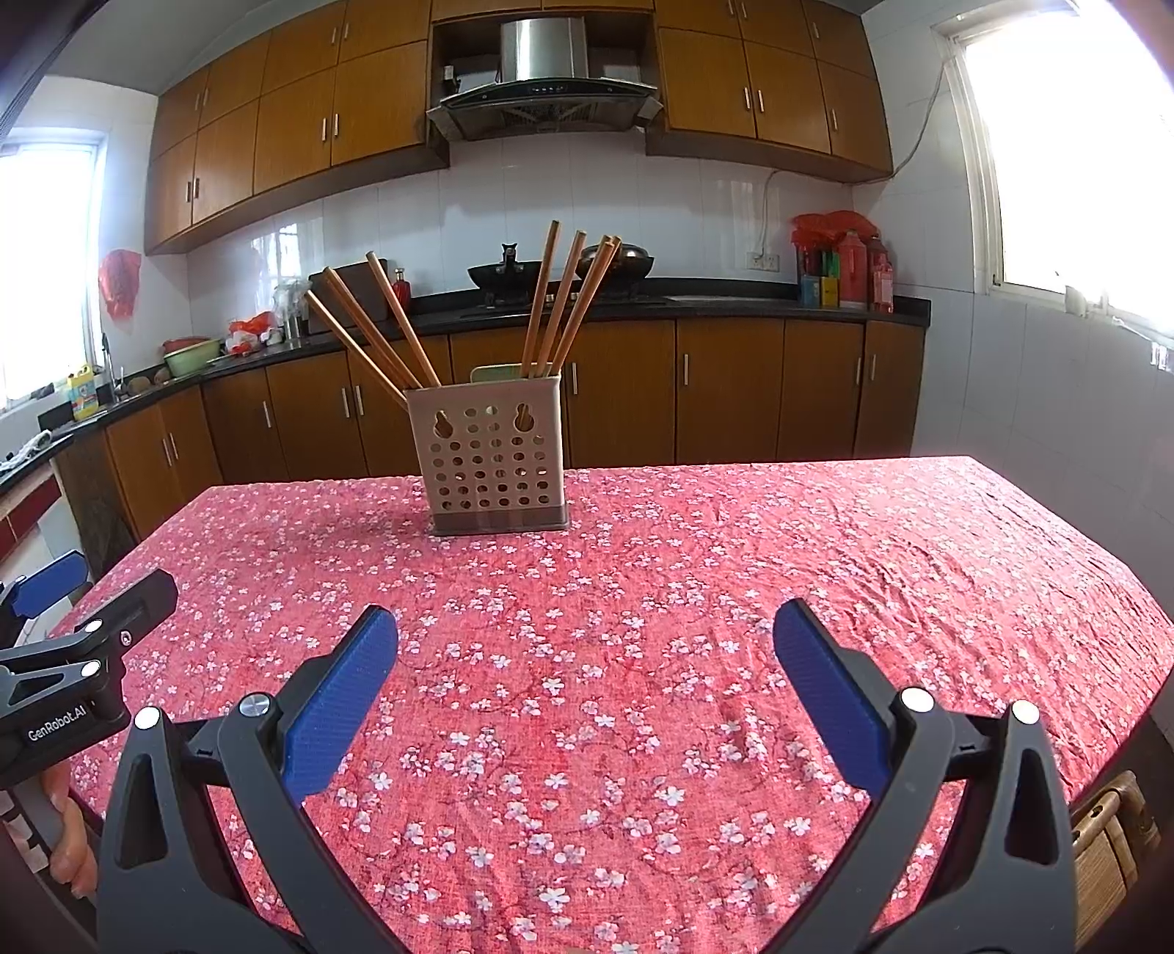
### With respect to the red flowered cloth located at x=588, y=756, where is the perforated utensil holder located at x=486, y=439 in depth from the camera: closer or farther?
farther

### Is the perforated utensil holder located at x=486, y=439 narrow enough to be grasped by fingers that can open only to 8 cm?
no

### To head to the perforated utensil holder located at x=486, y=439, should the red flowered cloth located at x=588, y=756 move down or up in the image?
up

